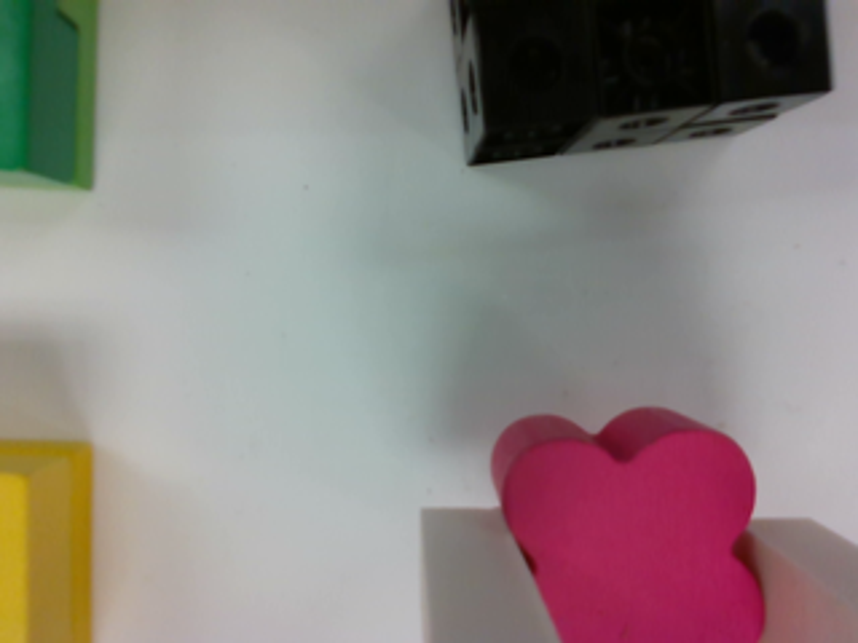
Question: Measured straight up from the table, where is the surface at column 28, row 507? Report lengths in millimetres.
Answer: Its height is 27 millimeters.

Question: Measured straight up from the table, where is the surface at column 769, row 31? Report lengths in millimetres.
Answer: Its height is 37 millimeters.

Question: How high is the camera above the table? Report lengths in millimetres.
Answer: It's 173 millimeters up.

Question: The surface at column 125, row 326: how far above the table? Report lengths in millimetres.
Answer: Its height is 0 millimeters.

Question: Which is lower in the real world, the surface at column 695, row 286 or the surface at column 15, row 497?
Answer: The surface at column 695, row 286 is lower.

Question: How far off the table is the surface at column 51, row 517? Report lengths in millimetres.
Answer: It's 18 millimeters up.

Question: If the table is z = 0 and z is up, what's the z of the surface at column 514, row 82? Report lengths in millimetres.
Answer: Its height is 36 millimeters.

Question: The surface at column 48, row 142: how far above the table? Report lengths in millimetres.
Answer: It's 21 millimeters up.

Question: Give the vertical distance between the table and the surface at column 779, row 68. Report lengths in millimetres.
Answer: It's 37 millimeters up.

